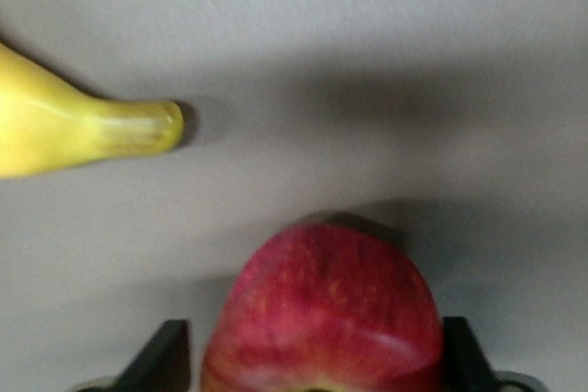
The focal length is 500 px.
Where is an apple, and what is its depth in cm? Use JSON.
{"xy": [323, 356], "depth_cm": 11.7}
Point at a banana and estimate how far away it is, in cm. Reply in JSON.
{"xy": [9, 119], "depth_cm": 14.8}
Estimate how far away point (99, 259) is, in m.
0.185
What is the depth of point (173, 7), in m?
0.157
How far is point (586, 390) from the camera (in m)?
0.200
